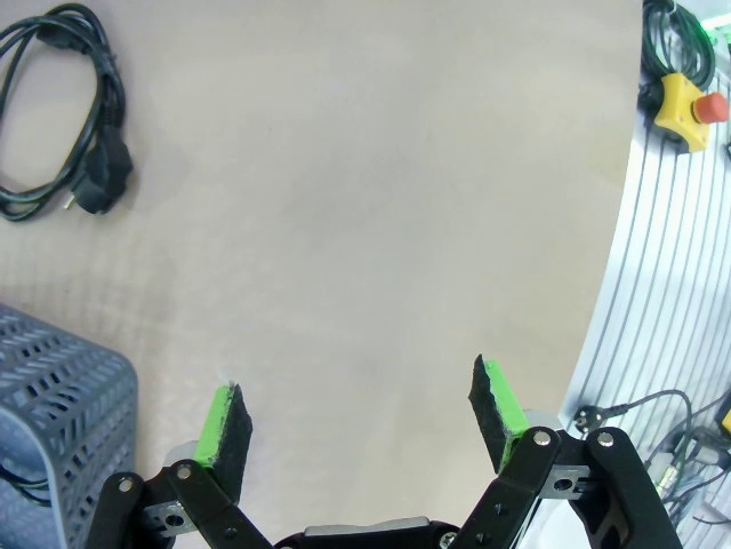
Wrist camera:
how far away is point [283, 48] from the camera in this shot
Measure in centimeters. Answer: About 23.4cm
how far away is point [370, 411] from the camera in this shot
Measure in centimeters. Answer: About 26.9cm
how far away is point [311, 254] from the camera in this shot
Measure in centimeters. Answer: About 25.3cm
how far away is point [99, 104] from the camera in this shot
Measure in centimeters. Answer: About 20.7cm
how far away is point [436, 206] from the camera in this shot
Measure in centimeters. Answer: About 25.6cm
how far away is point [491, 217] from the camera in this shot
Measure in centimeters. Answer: About 26.1cm
